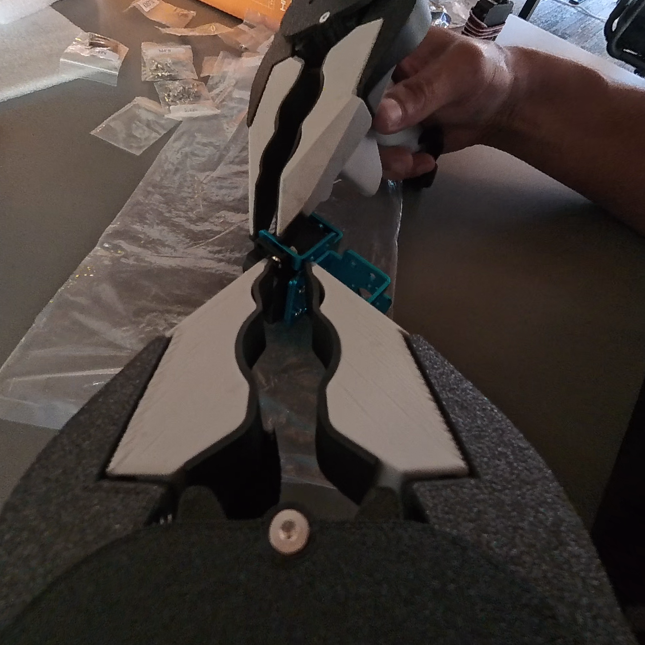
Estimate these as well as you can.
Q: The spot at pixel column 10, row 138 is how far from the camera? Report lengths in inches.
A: Roughly 8.4 in from the viewpoint.
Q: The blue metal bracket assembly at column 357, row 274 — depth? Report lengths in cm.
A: The blue metal bracket assembly at column 357, row 274 sits about 16.0 cm away.
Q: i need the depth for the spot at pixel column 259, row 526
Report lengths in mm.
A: 54 mm from the camera.
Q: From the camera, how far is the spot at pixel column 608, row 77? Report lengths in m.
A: Depth: 0.249 m.
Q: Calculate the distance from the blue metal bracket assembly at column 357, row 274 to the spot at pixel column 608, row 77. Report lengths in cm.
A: Somewhere around 24.6 cm.
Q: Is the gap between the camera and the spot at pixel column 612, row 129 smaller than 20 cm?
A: No.
